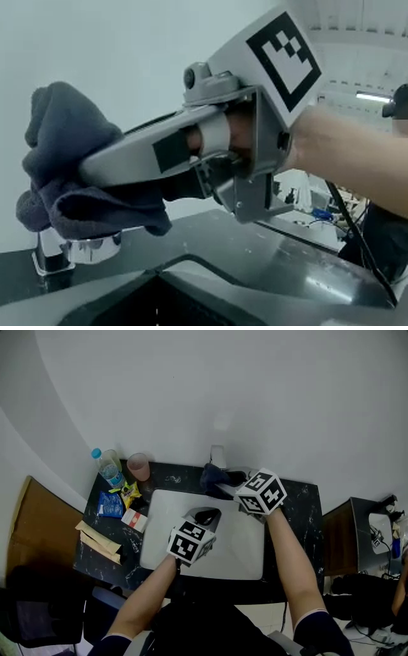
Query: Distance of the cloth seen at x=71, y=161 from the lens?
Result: 9.3 cm
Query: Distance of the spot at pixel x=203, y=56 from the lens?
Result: 44.9 cm
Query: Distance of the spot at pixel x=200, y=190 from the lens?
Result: 18.1 cm
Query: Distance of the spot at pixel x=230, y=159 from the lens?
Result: 14.5 cm
